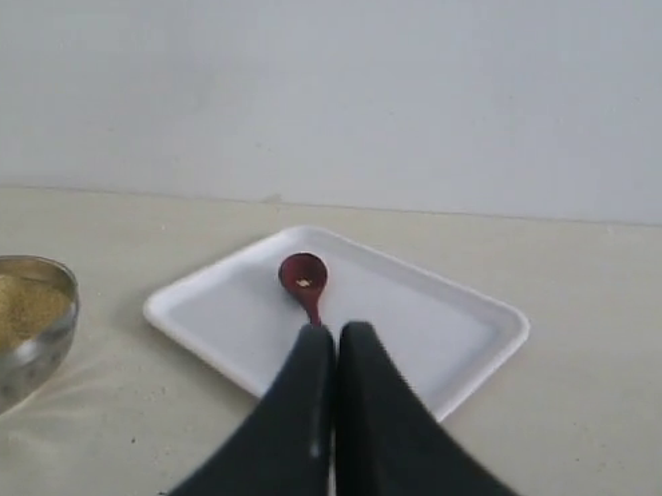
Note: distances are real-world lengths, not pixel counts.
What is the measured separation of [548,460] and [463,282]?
0.196 meters

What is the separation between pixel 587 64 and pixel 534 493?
1.237 feet

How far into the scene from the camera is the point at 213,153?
0.709 m

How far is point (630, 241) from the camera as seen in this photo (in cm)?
62.7

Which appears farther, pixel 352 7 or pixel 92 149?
pixel 92 149

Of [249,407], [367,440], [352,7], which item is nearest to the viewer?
[367,440]

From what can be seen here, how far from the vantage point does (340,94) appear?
0.643 meters

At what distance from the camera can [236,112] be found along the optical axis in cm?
67.9

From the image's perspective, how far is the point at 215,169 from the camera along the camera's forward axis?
2.359 feet

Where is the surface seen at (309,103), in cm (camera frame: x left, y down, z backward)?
(2.2, -14.6, -65.6)

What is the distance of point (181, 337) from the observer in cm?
50.3

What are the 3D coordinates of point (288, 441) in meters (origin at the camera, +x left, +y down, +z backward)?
(0.005, 0.023, -0.081)

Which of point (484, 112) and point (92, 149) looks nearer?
point (484, 112)

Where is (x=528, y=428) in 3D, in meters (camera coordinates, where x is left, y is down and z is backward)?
(-0.124, 0.112, -0.423)

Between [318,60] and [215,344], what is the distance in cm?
29.2

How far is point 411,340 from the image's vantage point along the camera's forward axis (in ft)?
1.646

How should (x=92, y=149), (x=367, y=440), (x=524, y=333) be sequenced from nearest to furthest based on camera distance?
(x=367, y=440) < (x=524, y=333) < (x=92, y=149)

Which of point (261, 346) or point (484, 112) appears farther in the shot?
point (484, 112)

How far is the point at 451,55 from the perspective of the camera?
59.9 cm

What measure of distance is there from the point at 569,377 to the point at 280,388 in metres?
0.412

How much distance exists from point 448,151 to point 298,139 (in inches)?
6.08

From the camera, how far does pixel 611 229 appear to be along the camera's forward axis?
64.7 centimetres
